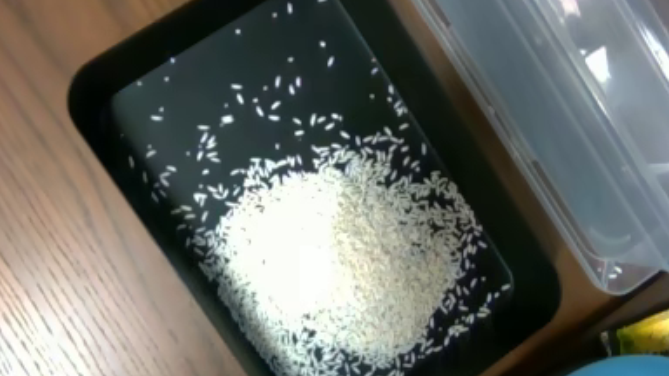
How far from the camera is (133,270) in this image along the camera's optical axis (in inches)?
13.03

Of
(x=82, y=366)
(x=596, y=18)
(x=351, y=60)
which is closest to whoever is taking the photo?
(x=82, y=366)

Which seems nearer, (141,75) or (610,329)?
(141,75)

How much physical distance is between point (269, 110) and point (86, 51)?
114 millimetres

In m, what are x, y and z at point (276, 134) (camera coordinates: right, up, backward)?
(-0.037, 0.032, -0.352)

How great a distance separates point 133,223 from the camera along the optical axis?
13.10 inches

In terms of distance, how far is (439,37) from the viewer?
1.236ft

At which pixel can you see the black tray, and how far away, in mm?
(98, 77), 325 mm

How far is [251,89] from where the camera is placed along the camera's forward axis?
0.35 metres

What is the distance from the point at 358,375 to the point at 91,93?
236 millimetres

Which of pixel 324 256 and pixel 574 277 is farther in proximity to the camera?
pixel 574 277

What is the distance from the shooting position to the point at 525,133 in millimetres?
376

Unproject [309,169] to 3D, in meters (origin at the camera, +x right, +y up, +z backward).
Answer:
(-0.016, 0.011, -0.355)

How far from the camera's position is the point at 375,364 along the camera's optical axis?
1.165 ft

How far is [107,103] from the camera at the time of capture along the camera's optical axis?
333 mm

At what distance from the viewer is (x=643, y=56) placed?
1.316 ft

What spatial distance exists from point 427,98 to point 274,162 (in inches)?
4.17

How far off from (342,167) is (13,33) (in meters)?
0.21
